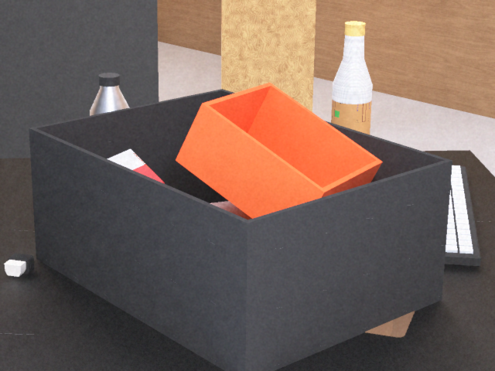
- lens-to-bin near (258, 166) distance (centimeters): 114
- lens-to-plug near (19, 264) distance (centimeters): 132
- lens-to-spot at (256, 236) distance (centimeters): 105
